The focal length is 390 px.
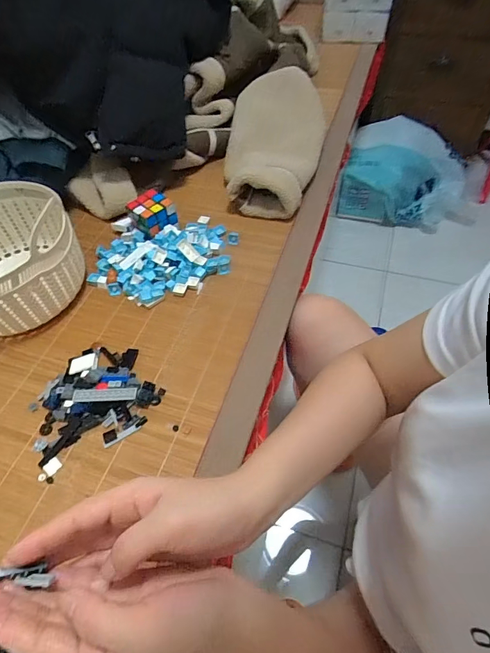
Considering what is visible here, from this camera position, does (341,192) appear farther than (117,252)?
Yes

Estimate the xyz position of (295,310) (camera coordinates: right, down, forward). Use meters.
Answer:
(0.078, -0.025, 0.600)

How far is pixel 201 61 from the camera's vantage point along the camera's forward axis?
791 mm

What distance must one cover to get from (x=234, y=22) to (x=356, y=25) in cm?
44.8

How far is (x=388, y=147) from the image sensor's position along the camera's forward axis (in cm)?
137.9

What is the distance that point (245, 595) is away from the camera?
0.251 metres

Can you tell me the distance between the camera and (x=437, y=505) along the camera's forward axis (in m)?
0.290

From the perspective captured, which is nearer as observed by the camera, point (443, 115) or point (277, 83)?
point (277, 83)

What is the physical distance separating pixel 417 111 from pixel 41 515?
165.5 cm

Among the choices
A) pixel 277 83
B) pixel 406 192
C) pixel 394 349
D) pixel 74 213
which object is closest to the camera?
pixel 394 349

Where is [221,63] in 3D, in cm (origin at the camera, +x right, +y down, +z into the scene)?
(-4.9, -54.9, 81.2)

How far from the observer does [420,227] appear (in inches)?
54.35

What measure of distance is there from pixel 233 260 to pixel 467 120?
141.2 centimetres

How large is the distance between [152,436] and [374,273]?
1028mm

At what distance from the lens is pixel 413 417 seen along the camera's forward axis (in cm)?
33.1

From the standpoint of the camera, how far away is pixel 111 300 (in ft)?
1.988

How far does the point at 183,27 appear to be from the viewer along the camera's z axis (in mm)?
846

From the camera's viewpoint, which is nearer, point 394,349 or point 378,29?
point 394,349

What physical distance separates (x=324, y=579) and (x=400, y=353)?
603 mm

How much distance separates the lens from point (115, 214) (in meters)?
0.720

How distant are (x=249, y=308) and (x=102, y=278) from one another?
0.242 metres

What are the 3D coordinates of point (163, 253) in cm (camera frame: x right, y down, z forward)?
(-13.2, -11.8, 62.7)

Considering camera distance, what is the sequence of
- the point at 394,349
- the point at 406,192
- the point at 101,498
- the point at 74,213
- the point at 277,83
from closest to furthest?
1. the point at 101,498
2. the point at 394,349
3. the point at 74,213
4. the point at 277,83
5. the point at 406,192
